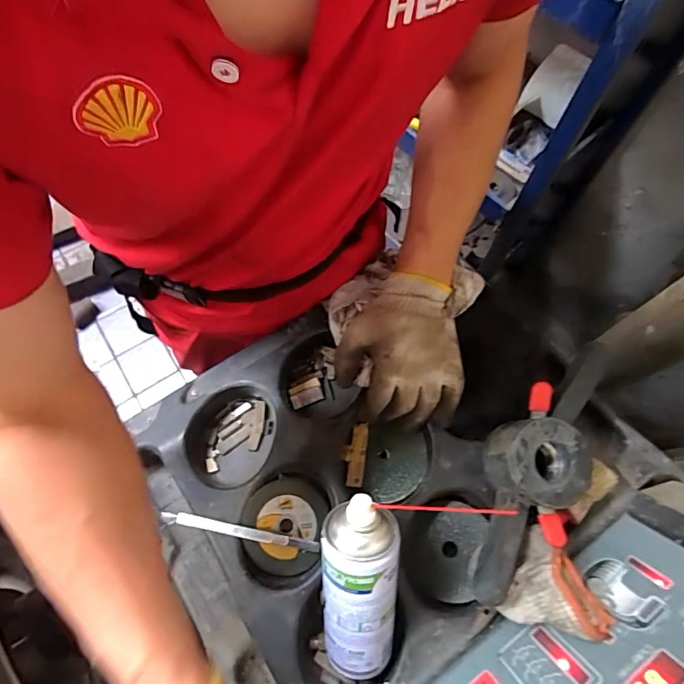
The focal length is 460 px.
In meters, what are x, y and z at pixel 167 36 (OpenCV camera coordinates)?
(-0.071, -0.124, 0.189)

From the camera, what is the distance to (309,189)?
0.337 m

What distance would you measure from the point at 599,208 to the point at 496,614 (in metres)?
0.931

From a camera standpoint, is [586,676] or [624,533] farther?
[624,533]

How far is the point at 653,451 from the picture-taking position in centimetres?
51.7

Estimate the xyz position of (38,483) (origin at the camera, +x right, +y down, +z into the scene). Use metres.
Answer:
(-0.196, 0.092, 0.301)

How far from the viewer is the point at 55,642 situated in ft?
1.941

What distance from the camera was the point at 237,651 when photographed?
0.497m

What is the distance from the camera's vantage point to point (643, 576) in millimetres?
423

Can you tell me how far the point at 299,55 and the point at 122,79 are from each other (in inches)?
3.29

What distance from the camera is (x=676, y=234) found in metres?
0.961

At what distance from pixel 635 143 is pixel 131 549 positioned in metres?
1.038

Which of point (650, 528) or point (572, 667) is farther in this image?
point (650, 528)

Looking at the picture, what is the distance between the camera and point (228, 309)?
1.714 feet

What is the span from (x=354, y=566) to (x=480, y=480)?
0.592ft

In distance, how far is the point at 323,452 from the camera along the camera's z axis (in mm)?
502

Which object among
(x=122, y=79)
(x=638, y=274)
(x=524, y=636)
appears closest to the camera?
(x=122, y=79)

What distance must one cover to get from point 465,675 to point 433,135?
0.505m

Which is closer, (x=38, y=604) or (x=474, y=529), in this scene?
(x=474, y=529)

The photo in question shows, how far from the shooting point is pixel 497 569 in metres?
0.405

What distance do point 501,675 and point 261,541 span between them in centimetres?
25.4

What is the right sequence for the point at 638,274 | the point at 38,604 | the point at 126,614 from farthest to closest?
the point at 638,274 > the point at 38,604 > the point at 126,614

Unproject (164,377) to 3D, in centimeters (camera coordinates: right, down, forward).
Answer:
(-57.1, 11.3, 149.6)
